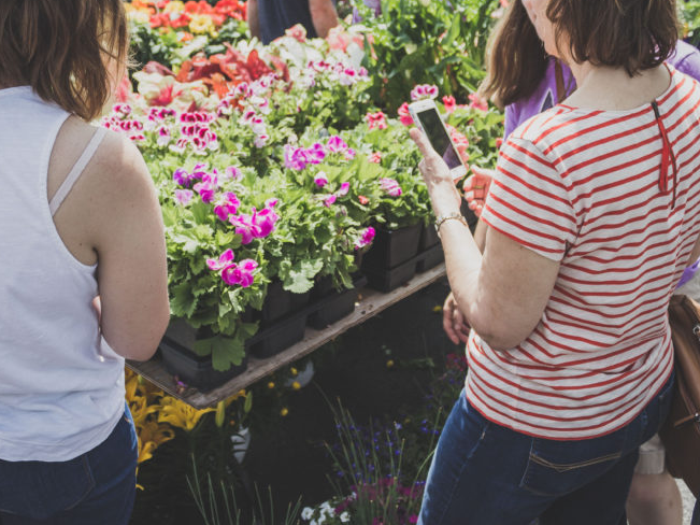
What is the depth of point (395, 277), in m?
2.424
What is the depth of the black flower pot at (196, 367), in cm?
192.2
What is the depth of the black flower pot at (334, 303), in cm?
221.5
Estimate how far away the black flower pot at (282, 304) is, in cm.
203.1
